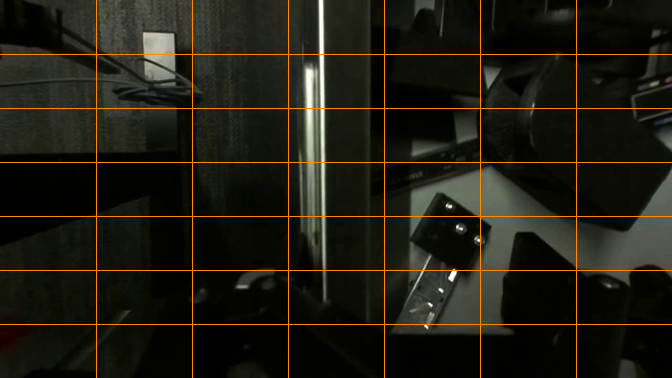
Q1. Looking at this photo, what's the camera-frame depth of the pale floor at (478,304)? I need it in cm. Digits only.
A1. 21.8

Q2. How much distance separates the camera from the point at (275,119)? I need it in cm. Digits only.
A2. 103.9

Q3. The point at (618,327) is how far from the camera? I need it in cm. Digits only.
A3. 8.9

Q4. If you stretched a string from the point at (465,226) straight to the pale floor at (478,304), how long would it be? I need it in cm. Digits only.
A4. 4.8

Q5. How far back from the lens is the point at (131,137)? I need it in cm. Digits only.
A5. 98.9

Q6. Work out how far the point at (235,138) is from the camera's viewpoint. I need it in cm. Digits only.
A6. 102.7

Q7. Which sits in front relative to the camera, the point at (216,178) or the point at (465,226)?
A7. point at (465,226)

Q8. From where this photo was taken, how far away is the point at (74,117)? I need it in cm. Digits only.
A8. 96.8

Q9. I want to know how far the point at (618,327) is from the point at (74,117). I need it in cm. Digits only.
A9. 116.1

